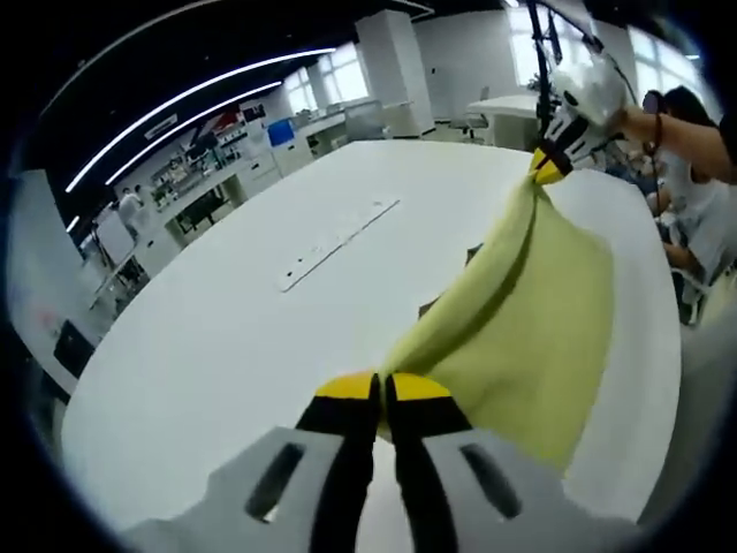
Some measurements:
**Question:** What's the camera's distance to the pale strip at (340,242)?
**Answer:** Roughly 42.4 centimetres from the viewpoint.

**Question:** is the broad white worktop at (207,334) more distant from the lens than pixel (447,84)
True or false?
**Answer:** false

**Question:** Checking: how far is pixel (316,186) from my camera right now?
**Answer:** Pixel (316,186) sits about 69.3 centimetres away.

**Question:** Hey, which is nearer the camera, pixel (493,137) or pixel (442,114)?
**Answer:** Pixel (493,137), by the look of it.

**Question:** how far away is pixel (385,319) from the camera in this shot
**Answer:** Pixel (385,319) sits about 28.2 centimetres away.

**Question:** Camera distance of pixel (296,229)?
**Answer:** Looks like 50.7 centimetres.

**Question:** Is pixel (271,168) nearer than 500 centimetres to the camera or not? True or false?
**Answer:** true

